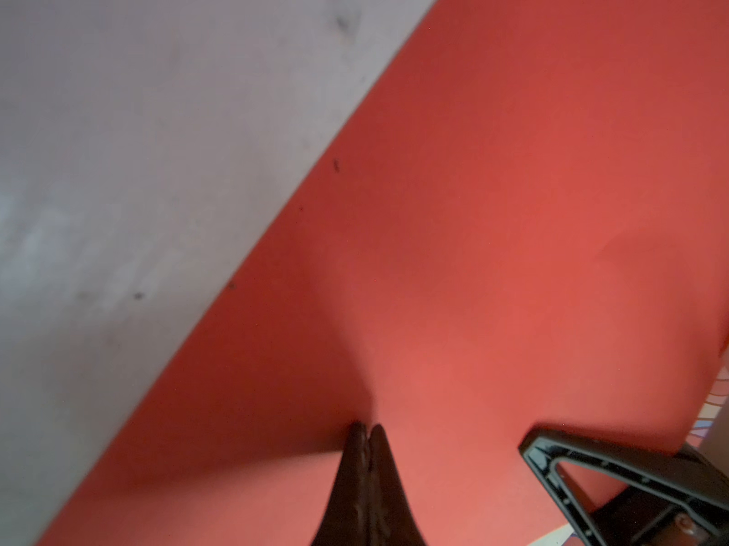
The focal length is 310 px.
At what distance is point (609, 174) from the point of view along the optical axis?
0.09m

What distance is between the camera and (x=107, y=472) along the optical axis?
0.06 m

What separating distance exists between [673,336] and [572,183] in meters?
0.13

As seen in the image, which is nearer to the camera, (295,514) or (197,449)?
(197,449)

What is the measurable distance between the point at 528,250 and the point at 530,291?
0.050 ft

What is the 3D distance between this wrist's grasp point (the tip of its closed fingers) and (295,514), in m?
0.03

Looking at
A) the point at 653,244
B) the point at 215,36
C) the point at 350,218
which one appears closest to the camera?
the point at 215,36

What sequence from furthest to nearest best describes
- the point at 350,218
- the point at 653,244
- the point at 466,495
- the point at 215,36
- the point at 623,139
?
the point at 466,495
the point at 653,244
the point at 623,139
the point at 350,218
the point at 215,36

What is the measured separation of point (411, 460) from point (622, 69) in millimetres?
128

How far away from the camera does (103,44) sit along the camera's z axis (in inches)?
1.54

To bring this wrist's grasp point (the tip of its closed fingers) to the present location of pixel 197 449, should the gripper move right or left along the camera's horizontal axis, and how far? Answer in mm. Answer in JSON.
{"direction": "left", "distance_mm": 37}

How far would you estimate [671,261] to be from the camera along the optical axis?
4.80 inches

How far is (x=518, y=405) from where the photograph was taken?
132 mm

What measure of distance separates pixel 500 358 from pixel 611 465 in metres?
0.10

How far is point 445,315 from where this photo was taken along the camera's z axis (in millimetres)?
89

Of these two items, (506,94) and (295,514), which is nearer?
(506,94)

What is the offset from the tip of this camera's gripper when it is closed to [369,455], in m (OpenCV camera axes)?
(0.002, -0.005, -0.016)

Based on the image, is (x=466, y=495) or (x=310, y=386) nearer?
(x=310, y=386)

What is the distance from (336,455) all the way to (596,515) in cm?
15.6

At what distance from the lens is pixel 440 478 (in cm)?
12.7

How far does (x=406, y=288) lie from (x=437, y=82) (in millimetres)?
44

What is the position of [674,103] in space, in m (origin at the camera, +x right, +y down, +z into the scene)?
(0.091, -0.046, 0.089)

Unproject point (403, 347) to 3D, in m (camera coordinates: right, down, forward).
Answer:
(0.011, 0.020, 0.087)

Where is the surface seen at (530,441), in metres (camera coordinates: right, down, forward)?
(0.080, 0.076, 0.150)

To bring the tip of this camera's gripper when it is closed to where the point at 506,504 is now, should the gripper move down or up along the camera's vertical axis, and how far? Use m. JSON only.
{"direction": "down", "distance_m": 0.069}

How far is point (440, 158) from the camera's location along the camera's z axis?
0.223 feet

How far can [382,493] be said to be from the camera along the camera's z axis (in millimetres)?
68
